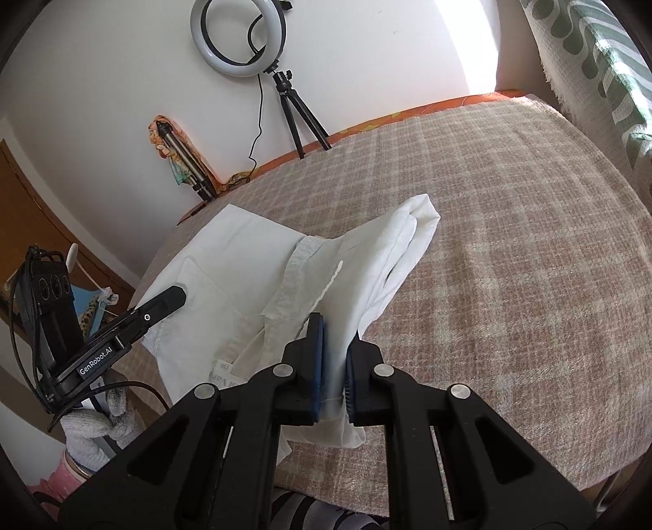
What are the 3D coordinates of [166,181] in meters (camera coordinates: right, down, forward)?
(-0.604, -0.285, 0.773)

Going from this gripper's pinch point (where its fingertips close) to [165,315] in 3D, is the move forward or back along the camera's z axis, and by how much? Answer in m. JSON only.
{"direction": "forward", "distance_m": 0.040}

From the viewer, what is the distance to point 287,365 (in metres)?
0.079

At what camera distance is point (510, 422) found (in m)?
0.101

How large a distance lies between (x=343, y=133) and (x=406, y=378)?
0.576 metres

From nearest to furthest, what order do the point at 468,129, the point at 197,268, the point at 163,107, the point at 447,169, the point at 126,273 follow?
the point at 197,268 → the point at 447,169 → the point at 468,129 → the point at 163,107 → the point at 126,273

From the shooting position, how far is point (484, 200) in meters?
0.228

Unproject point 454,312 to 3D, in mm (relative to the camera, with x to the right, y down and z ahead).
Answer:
(101, 44, 178)

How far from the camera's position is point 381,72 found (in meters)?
0.425

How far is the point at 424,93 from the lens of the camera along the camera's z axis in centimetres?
44.3

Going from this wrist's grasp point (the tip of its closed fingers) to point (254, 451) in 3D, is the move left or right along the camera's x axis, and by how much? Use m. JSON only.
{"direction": "left", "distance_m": 0.018}

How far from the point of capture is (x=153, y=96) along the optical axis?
1.615ft

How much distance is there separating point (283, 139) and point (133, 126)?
0.559 metres

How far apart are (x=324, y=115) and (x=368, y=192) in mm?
329

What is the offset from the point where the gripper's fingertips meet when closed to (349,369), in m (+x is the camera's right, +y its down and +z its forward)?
(0.007, 0.002, -0.049)

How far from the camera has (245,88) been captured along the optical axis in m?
0.492

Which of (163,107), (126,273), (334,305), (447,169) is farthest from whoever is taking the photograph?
(126,273)

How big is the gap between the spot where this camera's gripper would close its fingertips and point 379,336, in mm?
85

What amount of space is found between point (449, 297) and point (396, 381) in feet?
0.464

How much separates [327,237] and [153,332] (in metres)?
0.224

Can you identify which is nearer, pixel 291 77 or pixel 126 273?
pixel 291 77

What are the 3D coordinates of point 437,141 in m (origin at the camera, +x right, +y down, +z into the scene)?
(0.172, -0.180, 0.334)

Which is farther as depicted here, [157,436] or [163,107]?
[163,107]

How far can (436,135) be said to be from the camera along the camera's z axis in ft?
1.141

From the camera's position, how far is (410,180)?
1.002 ft

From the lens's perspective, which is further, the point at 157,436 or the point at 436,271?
the point at 436,271

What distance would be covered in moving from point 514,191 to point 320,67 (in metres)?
0.465
